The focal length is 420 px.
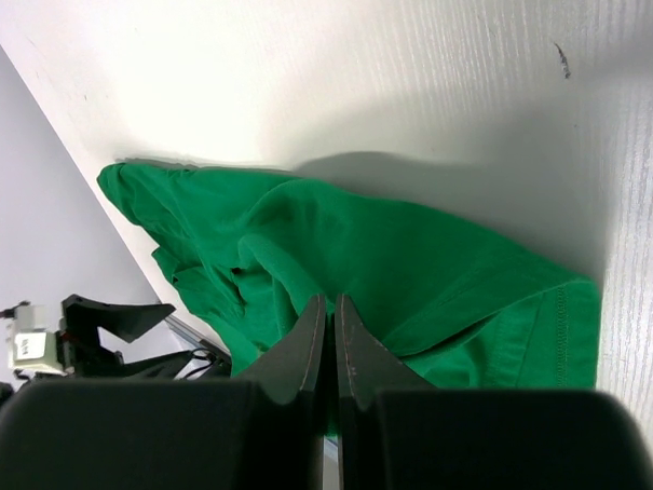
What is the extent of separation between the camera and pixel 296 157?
0.958 feet

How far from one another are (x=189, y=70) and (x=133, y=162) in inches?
9.80

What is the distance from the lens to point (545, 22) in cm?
14.9

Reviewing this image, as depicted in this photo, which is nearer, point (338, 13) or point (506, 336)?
point (338, 13)

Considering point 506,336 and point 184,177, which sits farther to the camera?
point 184,177

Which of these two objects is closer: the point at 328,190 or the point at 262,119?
the point at 328,190

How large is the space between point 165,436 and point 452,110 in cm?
19.2

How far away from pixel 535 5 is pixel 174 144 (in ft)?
1.152

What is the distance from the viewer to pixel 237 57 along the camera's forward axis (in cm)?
27.7

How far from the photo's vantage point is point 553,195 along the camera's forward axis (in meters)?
0.182

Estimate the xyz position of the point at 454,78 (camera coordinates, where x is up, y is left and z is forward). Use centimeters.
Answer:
(7.3, -5.6, 18.3)

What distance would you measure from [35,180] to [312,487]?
0.881 meters

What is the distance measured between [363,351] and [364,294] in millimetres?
145

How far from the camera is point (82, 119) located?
582 mm

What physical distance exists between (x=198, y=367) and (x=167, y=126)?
0.524m

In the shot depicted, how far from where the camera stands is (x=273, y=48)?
0.823 feet

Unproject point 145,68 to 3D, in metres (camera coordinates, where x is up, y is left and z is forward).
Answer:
(0.155, 0.160, 0.375)

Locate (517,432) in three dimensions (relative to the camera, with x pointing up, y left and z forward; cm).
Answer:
(-1.4, -1.4, 3.0)

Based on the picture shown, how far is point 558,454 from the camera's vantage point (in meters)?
0.029

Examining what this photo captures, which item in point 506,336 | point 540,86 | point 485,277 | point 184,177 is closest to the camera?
point 540,86

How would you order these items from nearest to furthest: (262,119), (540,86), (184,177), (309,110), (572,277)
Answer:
(540,86)
(572,277)
(309,110)
(262,119)
(184,177)

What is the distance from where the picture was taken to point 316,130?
26.3 cm

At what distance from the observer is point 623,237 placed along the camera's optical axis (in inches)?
6.75
